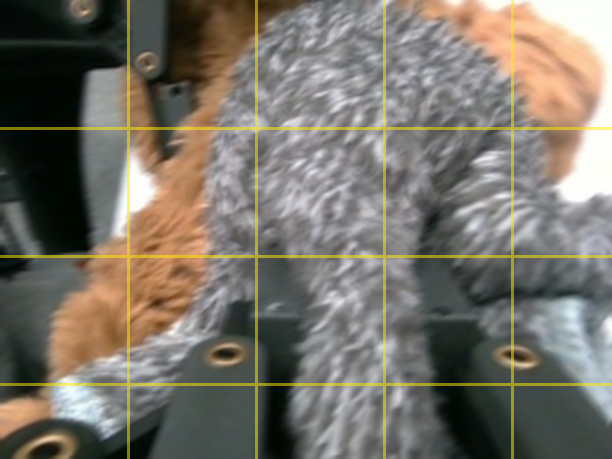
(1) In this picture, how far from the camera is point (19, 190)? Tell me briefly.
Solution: 44.1 cm.
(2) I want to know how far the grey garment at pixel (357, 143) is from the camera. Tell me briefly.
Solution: Roughly 9.1 cm from the viewpoint.
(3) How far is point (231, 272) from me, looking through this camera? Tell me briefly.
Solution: Roughly 10.8 cm from the viewpoint.
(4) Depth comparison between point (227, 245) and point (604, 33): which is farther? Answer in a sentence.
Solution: That would be point (604, 33).
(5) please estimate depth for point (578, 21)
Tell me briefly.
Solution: Maybe 39.6 cm.
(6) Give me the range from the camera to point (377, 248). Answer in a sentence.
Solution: That's 8.0 cm.
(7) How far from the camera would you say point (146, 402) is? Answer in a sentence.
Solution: Point (146, 402) sits about 8.3 cm away.
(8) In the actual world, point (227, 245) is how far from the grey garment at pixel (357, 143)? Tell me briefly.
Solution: Around 3.7 cm, point to point.
